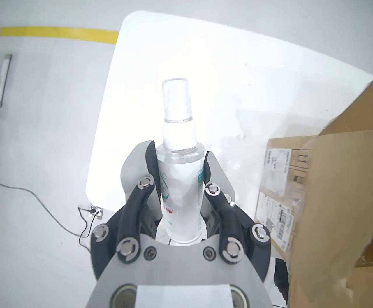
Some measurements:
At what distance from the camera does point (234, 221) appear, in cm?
Around 7.0 cm.
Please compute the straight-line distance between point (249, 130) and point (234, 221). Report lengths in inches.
Looks like 13.9 in.
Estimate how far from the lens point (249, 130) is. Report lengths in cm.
Roughly 37.1 cm from the viewpoint.
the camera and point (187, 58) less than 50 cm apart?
yes
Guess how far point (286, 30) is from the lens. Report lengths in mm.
Close to 879 mm.
